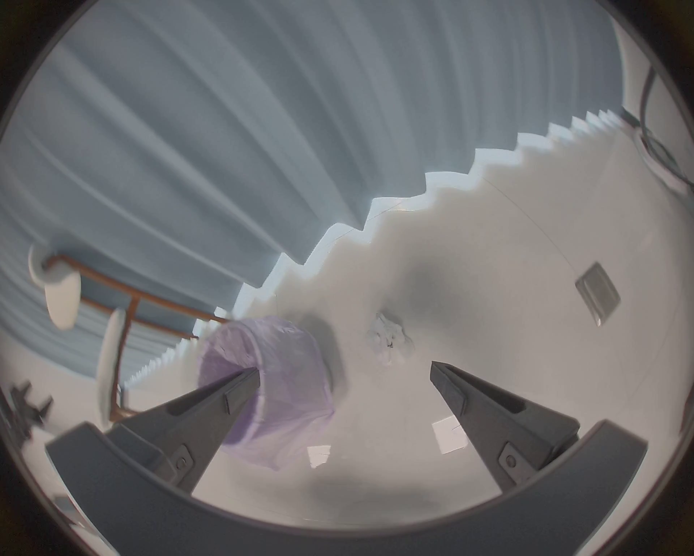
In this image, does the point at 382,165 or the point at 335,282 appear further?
the point at 335,282

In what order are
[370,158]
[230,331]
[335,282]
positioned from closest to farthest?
[230,331] < [370,158] < [335,282]

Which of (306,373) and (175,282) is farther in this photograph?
(175,282)

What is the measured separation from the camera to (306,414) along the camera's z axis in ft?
0.859

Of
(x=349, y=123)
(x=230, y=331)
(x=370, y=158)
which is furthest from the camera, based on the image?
(x=370, y=158)

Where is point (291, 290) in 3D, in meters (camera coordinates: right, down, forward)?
(-0.190, 0.041, 0.640)

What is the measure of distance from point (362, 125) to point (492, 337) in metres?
0.547

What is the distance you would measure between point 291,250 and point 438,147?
0.528 metres

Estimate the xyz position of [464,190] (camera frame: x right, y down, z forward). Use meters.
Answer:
(0.369, -0.274, 0.490)

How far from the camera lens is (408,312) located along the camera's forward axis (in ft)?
1.394

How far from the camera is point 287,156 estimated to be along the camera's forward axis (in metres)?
0.384

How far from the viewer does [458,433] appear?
0.859ft

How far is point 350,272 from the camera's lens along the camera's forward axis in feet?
1.821

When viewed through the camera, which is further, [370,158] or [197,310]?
[197,310]

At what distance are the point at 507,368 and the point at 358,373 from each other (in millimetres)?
323

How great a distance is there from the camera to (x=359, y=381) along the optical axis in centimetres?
40.1

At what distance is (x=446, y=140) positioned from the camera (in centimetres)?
41.0

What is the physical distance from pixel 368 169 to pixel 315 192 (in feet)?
0.532

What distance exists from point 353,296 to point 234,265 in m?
0.394

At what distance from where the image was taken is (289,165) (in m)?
0.412

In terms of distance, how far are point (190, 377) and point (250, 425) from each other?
90.3 centimetres

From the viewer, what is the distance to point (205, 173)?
0.954 feet

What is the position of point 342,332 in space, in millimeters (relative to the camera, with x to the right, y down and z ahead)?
(-8, 141, 478)
